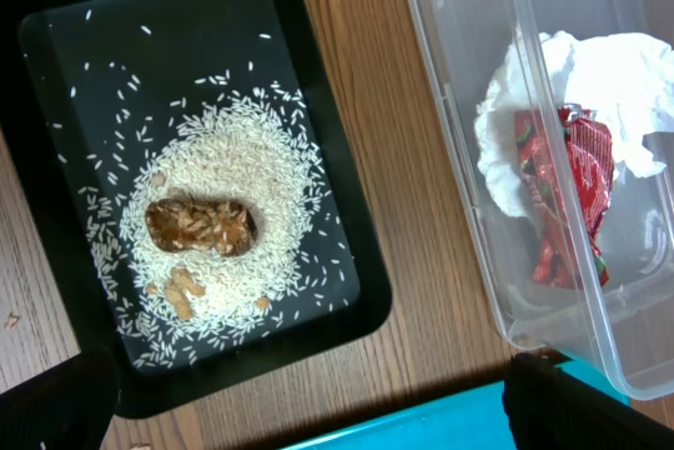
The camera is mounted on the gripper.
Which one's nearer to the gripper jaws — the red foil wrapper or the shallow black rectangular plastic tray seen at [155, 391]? Pretty sure it's the shallow black rectangular plastic tray.
